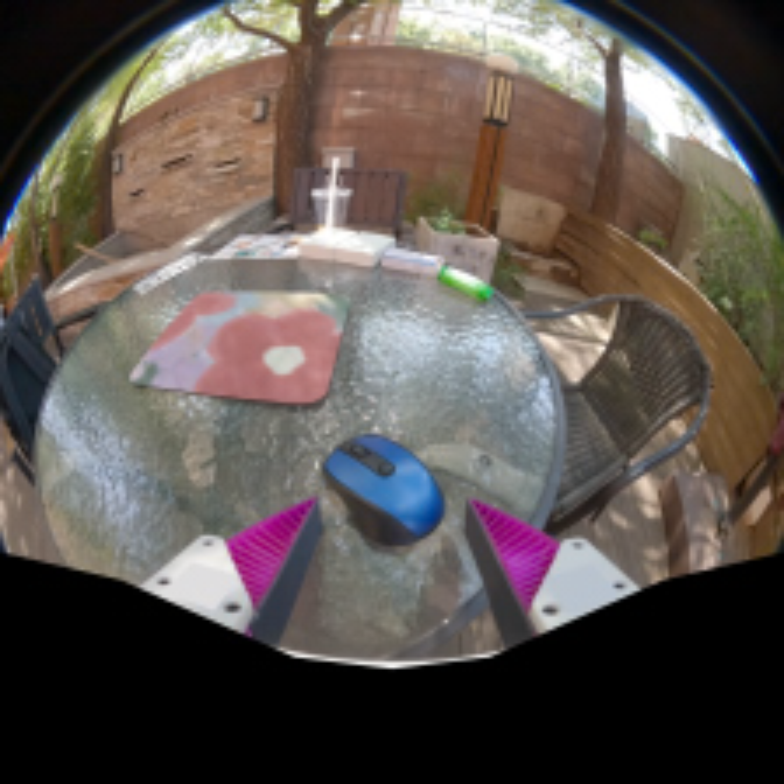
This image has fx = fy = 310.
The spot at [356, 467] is 21 mm above the tabletop.
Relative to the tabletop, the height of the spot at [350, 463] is 21 mm.
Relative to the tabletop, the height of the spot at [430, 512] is 19 mm.
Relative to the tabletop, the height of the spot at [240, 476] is 0 mm.
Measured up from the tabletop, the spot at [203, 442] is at 0 mm.
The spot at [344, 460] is 19 mm above the tabletop.
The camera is 206 mm above the tabletop.
